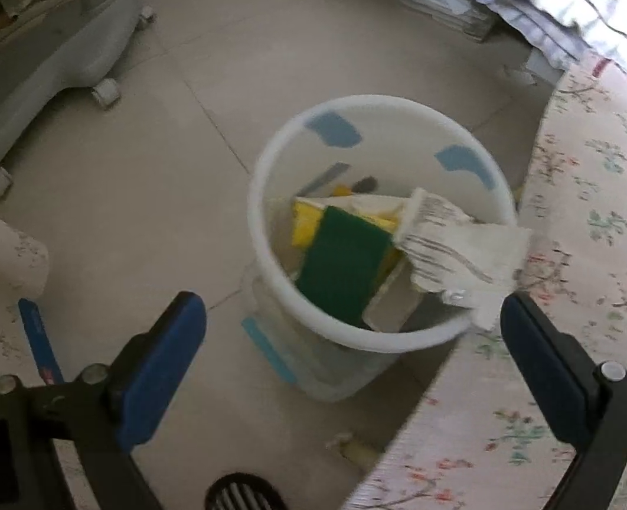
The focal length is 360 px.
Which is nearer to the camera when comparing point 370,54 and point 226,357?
point 226,357

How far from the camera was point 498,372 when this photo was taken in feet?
0.611

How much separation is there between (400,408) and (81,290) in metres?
0.515

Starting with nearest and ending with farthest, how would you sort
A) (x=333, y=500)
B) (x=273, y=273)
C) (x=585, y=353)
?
(x=585, y=353)
(x=273, y=273)
(x=333, y=500)

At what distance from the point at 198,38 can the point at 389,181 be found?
66.7cm

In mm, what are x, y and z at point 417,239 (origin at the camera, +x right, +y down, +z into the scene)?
(69, -9, 236)

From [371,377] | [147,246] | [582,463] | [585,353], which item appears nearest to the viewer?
[582,463]

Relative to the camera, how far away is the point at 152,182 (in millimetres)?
578

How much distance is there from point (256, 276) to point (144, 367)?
321 mm

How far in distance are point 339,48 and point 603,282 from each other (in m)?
0.723

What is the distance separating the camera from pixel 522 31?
17.45 inches

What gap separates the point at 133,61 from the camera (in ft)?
2.258

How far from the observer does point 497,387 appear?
7.16 inches

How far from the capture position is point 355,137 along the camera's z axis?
292 mm

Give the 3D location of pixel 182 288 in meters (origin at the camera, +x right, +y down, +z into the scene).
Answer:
(-0.195, 0.054, 0.519)

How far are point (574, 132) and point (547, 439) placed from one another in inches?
10.13

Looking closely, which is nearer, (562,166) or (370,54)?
(562,166)

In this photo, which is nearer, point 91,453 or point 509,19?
point 91,453

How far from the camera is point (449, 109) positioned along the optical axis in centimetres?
66.2

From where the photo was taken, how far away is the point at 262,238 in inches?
8.48

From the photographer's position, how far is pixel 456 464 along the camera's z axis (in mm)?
168

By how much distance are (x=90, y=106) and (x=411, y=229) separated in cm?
74.2

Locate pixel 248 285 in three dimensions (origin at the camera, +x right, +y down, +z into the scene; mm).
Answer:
(-72, 35, 398)
